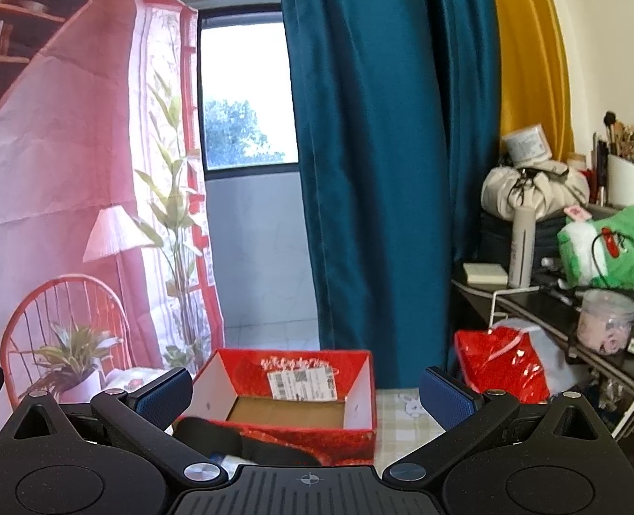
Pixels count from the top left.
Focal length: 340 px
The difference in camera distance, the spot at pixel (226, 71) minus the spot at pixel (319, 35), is one hundred fifty-five centimetres.
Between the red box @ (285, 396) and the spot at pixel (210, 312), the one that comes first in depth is the red box @ (285, 396).
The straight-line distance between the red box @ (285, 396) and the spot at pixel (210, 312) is seventy centimetres.
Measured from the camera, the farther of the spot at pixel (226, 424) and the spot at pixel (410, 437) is the spot at pixel (410, 437).
